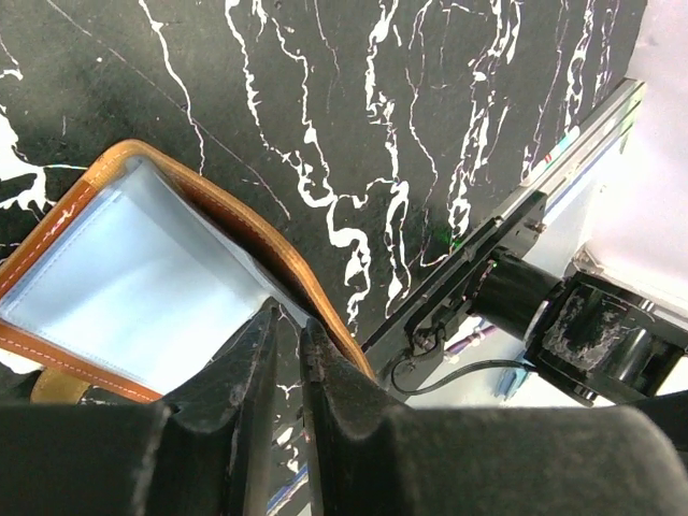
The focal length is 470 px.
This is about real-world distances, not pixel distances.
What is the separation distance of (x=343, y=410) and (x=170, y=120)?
0.122 metres

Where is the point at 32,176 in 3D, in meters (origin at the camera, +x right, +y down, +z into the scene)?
(-0.091, -0.024, 0.127)

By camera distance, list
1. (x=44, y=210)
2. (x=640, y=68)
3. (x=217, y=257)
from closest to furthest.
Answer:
(x=44, y=210) → (x=217, y=257) → (x=640, y=68)

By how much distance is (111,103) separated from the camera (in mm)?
135

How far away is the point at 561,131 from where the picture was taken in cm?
43.2

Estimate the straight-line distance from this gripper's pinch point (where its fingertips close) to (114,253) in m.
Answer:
0.064

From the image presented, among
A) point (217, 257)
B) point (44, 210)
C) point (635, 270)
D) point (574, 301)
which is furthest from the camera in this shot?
point (635, 270)

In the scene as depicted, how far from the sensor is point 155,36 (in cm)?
13.6

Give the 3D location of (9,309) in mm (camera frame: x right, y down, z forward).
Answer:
(-104, 16, 133)

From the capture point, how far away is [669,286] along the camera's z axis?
2.168 feet

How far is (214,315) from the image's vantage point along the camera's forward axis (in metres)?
0.202

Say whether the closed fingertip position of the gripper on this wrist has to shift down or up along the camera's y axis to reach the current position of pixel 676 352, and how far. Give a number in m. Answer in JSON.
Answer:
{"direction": "down", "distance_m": 0.044}

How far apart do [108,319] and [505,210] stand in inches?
13.67

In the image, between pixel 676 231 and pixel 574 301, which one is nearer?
pixel 574 301

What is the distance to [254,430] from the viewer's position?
8.1cm

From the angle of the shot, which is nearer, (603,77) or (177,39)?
(177,39)

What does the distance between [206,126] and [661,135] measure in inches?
21.95

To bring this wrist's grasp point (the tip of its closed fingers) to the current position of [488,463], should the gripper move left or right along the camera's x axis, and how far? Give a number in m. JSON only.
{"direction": "right", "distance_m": 0.028}

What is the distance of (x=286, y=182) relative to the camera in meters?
0.206

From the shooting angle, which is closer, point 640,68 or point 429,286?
point 429,286

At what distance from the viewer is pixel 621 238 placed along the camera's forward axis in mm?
665

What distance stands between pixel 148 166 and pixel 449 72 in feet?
0.595

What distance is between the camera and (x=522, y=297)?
392mm

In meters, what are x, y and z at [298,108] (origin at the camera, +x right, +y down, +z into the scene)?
(-0.019, -0.062, 0.192)

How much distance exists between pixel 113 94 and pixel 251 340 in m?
0.087

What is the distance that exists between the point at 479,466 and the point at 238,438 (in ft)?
0.122

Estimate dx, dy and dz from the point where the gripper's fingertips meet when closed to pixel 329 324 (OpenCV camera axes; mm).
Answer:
(14, 0, -11)
